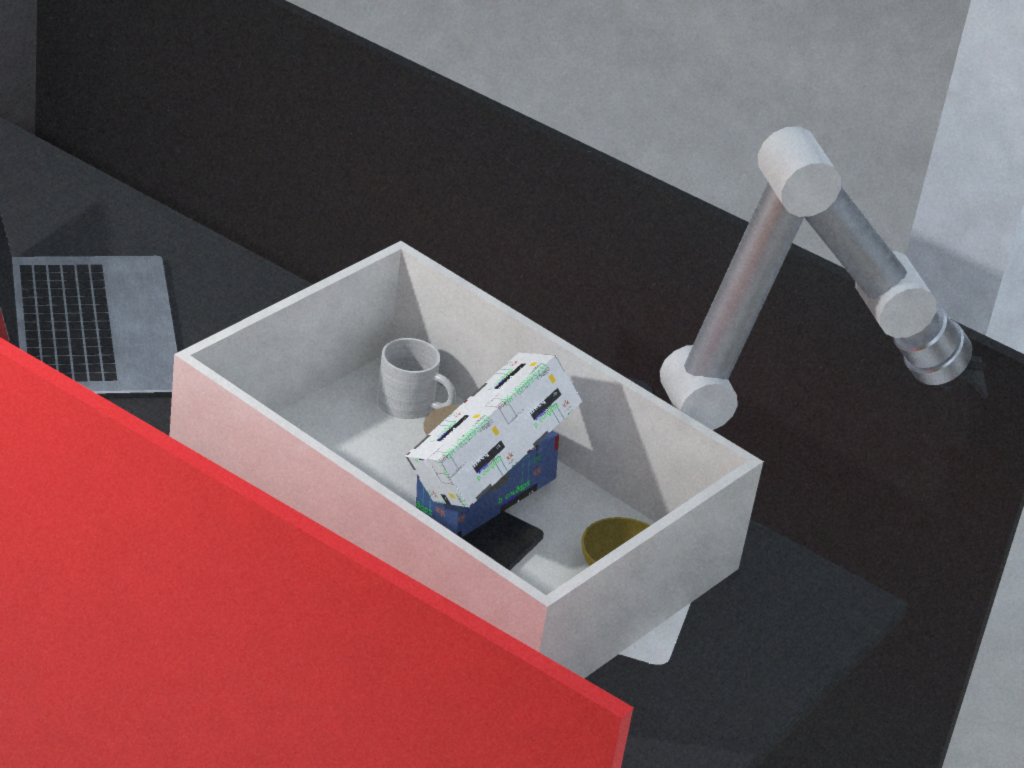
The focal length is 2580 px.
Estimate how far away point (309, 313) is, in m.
3.27
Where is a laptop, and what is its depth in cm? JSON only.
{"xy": [92, 319], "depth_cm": 341.8}
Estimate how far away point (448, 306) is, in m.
3.34
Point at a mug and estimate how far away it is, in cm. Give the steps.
Position in the image: (411, 379)
Edge pixels: (416, 339), (416, 417)
Apparent span = 417 - 339 = 78 px
Physical span ≈ 10.4 cm
Depth = focal length · physical span / apparent span = 2580 · 10.4 / 78 = 344.0 cm
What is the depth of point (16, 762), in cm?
314.0
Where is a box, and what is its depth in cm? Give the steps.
Position in the image: (494, 429)
Edge pixels: (427, 490), (562, 367)
Apparent span = √((562 - 427)² + (490 - 367)²) = 183 px
Physical span ≈ 22.3 cm
Depth = focal length · physical span / apparent span = 2580 · 22.3 / 183 = 314.4 cm
